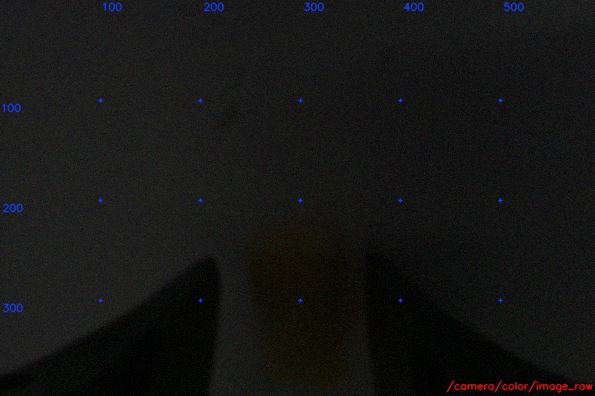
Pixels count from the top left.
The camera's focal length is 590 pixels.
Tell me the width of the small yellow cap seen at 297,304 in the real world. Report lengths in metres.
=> 0.024 meters
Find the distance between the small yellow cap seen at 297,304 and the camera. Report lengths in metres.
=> 0.147 meters
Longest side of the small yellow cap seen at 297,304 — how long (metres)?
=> 0.043 meters
